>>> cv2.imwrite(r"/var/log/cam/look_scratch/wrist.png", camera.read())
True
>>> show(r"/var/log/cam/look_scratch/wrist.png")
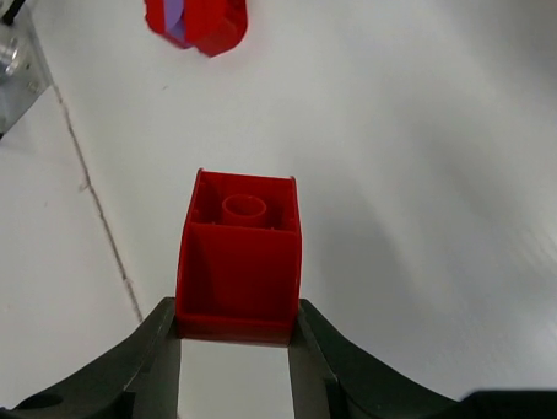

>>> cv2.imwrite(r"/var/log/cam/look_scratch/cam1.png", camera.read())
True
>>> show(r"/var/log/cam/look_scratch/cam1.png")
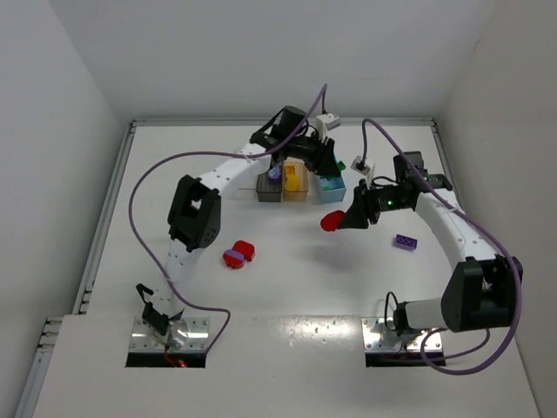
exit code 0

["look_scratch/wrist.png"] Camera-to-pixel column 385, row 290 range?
30.5 cm.
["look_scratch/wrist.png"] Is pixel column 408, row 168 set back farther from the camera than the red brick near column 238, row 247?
Yes.
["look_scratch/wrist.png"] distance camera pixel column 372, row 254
31.2 cm.
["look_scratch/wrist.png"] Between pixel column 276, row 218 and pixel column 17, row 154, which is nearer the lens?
Pixel column 276, row 218.
